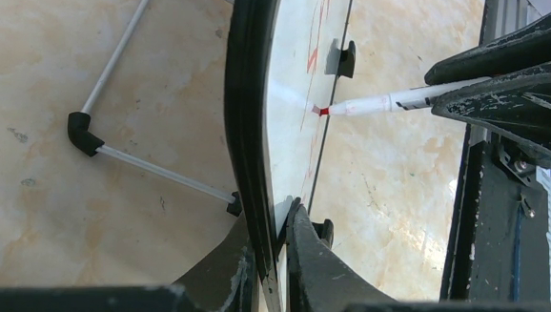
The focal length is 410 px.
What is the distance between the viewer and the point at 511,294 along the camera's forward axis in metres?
0.38

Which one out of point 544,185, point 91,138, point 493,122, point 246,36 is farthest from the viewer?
point 544,185

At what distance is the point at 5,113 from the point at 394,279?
0.911 feet

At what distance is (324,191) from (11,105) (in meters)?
0.20

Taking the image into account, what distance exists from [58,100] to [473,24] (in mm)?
536

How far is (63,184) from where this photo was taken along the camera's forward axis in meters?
0.21

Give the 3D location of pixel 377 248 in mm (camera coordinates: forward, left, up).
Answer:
(315, -78, -71)

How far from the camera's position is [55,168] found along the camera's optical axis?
0.21 metres

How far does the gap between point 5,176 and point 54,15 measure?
0.339 ft

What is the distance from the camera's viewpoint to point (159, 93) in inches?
10.31

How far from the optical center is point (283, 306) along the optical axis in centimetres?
12.8

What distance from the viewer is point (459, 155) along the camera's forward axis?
0.43 metres

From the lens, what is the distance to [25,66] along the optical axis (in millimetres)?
224

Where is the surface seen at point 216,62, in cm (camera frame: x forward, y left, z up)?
(29.5, 4.2, 6.7)

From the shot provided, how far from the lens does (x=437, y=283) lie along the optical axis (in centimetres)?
33.9

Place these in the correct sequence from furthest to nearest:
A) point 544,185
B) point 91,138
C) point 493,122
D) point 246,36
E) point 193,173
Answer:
point 544,185 > point 193,173 > point 91,138 > point 493,122 > point 246,36

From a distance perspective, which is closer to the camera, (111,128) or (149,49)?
(111,128)

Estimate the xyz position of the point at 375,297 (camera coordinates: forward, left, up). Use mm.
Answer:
(79, -19, -27)

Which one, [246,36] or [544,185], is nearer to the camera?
[246,36]

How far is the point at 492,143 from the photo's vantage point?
1.502ft

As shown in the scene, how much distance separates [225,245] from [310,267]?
0.083 ft

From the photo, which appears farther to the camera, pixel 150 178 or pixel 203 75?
pixel 203 75

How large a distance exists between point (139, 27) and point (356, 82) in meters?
0.19
